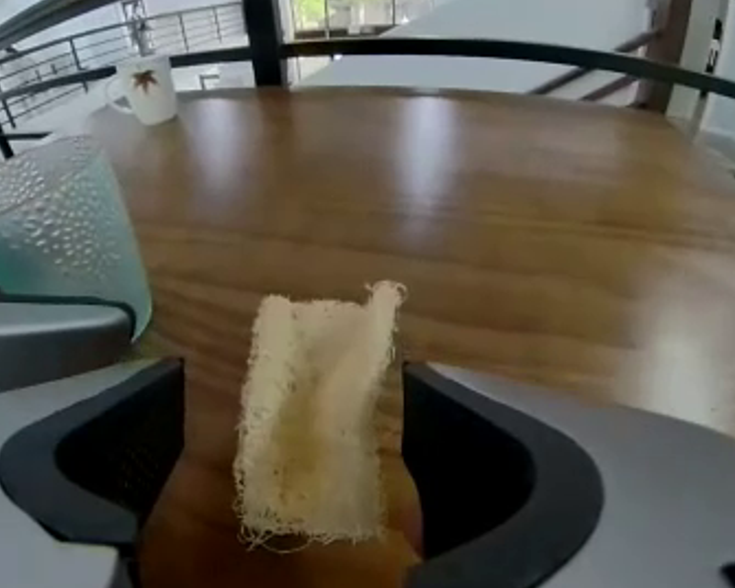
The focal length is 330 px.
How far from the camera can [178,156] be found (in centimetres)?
27.9

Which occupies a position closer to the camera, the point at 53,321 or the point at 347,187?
the point at 53,321

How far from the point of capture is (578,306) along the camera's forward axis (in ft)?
0.570

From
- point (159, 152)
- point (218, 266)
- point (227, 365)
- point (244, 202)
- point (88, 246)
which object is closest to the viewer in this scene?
point (88, 246)

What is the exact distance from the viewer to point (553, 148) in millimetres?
302

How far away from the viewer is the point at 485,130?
1.058ft

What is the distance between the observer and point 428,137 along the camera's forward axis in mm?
309

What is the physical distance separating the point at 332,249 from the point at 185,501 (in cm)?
14.4

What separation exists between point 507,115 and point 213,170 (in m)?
0.341

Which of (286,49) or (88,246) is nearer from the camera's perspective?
(88,246)

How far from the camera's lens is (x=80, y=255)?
101mm

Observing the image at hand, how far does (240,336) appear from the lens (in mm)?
152

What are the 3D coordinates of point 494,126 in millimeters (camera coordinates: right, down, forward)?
(147, -173, 332)

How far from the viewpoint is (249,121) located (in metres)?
0.340

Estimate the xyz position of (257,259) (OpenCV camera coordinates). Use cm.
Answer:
(-6.4, -1.8, 18.7)

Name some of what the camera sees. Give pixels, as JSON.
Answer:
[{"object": "loofah strip", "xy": [310, 404]}]

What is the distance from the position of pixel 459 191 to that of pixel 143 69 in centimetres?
40.4

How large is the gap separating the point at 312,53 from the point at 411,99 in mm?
239
